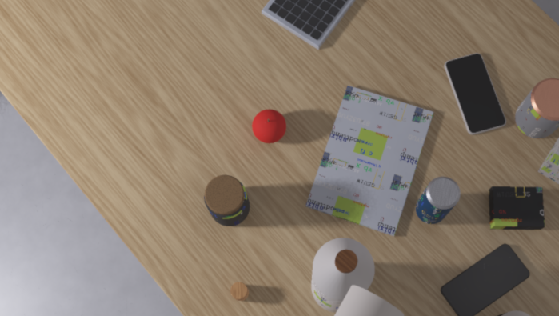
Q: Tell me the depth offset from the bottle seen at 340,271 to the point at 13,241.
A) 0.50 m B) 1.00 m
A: B) 1.00 m
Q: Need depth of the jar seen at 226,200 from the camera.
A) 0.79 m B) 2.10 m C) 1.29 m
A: C) 1.29 m
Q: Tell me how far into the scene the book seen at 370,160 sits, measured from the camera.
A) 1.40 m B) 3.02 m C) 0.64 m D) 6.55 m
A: A) 1.40 m
